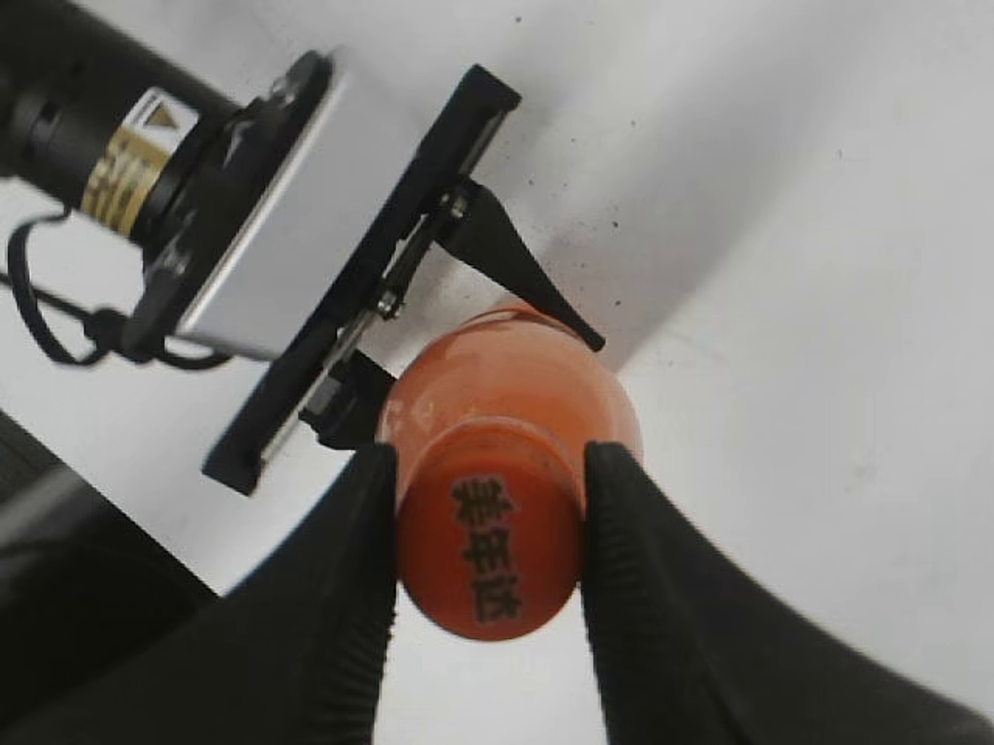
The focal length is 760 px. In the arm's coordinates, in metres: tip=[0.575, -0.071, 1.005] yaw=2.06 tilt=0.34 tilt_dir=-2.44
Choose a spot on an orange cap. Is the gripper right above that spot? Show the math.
Orange cap: pixel (485, 536)
Spot straight below the gripper: (493, 503)
Error right in the image ≈ -0.001 m
Error up in the image ≈ -0.002 m
Image right, in the arm's axes = (cos(yaw), sin(yaw)) = (cos(2.06), sin(2.06)) = (-0.470, 0.883)
Image up, in the arm's axes = (-sin(yaw), cos(yaw)) = (-0.883, -0.470)
Move = error right · image right + error up · image up = -0.001 · (-0.470, 0.883) + (-0.002) · (-0.883, -0.470) = (0.002, 0.000) m
New position = tip + move = (0.575, -0.071) + (0.002, 0.000) = (0.577, -0.071) m
Length of the move = √(0.002² + 0.000²) = 0.002 m
Lined up (within 0.02 m)? 0.002 < 0.02, so yes
